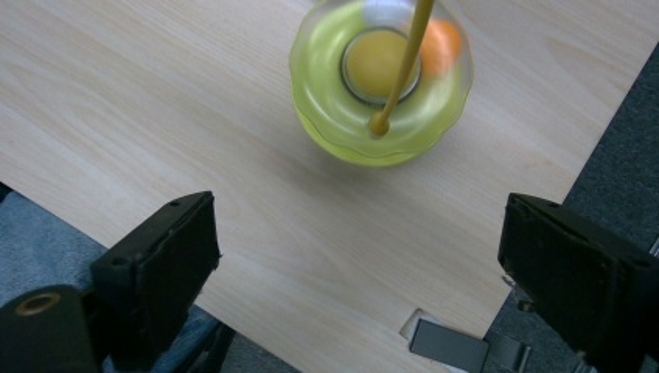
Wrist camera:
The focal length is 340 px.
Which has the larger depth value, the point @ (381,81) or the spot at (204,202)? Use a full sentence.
Of the point @ (381,81) and the spot at (204,202), the more distant from the viewpoint is the point @ (381,81).

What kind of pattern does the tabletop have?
It has a light wood grain with fine streaks running diagonally.

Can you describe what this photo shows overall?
The photo looks down on a pale wooden tabletop with a green, wavy-rimmed dish near the top, holding a yellow round thing, an orange item and a yellow stick-like piece. Two black gripper fingers reach in from the lower left and right. Dark blue-grey flooring shows past the table's edges, and a small dark grey block-like object is near the bottom.

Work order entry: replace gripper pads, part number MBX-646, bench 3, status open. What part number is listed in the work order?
MBX-646

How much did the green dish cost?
The photo doesn't show what the dish cost, so I can't tell.

